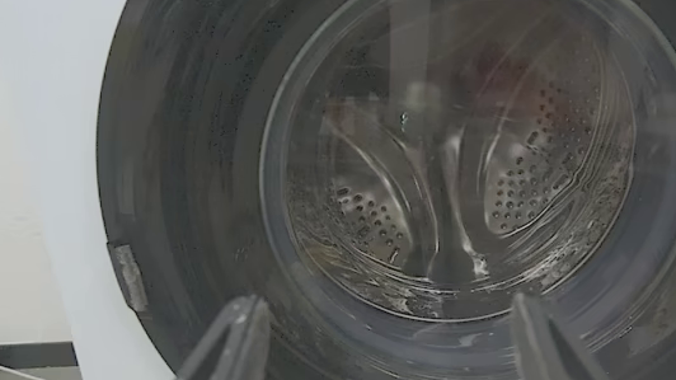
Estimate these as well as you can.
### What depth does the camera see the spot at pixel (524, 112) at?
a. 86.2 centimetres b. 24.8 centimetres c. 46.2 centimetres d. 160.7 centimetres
c

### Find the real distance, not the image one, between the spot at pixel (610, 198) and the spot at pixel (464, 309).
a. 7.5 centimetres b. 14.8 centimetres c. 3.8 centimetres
b

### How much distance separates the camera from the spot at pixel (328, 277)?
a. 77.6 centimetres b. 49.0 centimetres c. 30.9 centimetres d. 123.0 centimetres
b

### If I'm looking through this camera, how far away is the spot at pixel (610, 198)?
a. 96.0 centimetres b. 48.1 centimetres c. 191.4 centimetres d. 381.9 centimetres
b

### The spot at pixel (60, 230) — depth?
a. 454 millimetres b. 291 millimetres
a

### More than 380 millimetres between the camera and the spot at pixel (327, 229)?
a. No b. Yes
b

